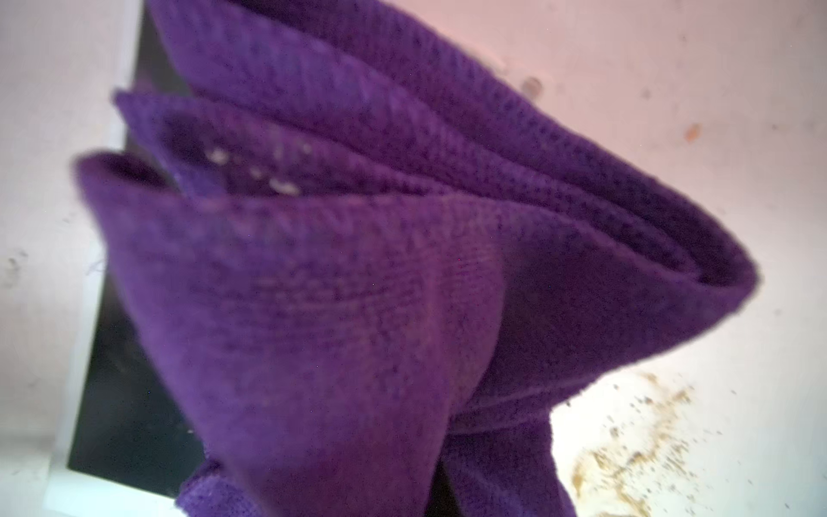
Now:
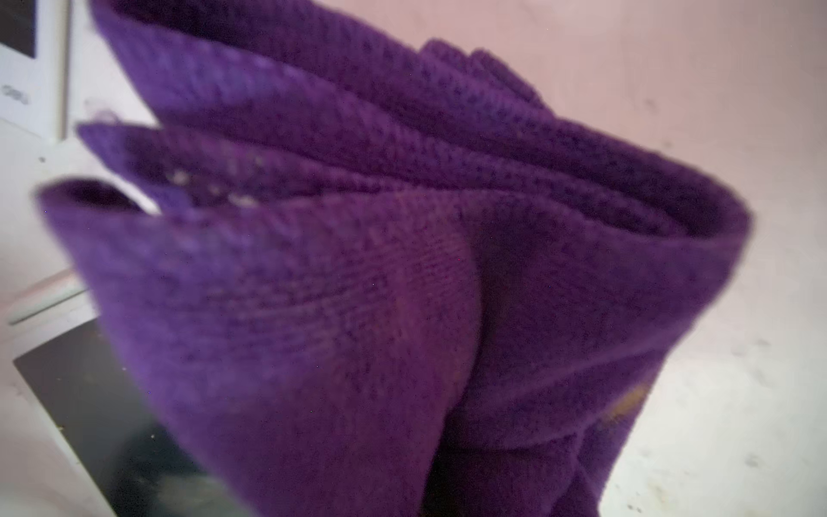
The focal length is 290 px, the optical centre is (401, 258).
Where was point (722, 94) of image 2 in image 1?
[740, 16]
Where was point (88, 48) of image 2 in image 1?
out of view
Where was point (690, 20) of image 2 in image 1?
out of view
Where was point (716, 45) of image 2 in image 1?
out of view
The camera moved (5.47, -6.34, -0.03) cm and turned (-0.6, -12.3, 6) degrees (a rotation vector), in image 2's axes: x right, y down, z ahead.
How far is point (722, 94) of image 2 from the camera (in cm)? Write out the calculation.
Match in image 1: (740, 16)
Lens distortion: small, but non-square pixels can throw off triangulation
Depth ≈ 8.7 cm
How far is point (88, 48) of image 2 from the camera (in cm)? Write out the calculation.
Match in image 1: out of view, so can't triangulate
Depth ≈ 11.0 cm
